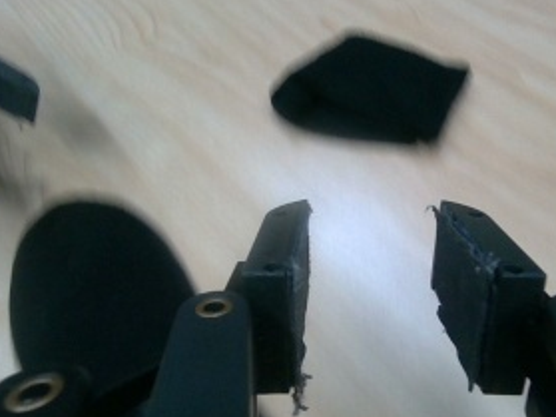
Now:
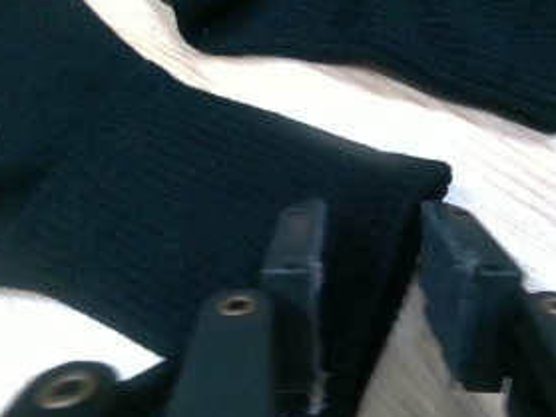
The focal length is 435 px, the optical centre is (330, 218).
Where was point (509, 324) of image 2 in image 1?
on the gripper
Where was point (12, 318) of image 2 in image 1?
out of view
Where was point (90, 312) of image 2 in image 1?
out of view
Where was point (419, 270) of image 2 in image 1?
on the gripper
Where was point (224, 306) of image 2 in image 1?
on the gripper
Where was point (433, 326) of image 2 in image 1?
on the gripper
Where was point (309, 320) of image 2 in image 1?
on the gripper
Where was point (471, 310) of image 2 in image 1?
on the gripper
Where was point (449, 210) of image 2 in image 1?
on the gripper
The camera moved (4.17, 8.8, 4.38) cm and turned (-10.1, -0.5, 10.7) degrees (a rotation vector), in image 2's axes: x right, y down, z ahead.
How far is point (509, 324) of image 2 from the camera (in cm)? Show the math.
Match in image 1: it moves with the camera, so can't triangulate
Depth by eye ≈ 7.1 cm
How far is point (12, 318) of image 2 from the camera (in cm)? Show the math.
Match in image 1: out of view, so can't triangulate
Depth by eye ≈ 12.0 cm
